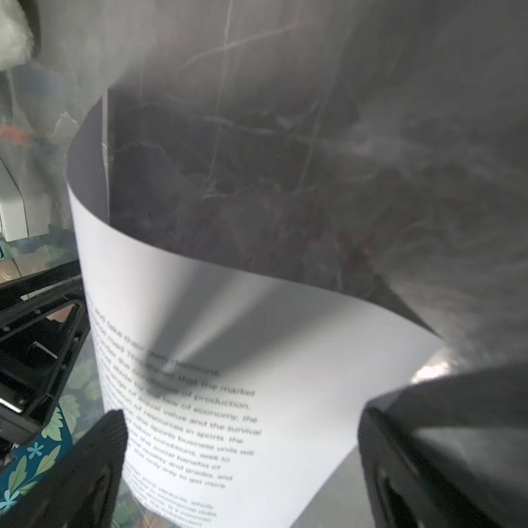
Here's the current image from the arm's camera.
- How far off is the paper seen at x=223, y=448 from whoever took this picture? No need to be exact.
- 12 centimeters.
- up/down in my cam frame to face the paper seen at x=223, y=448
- Down.
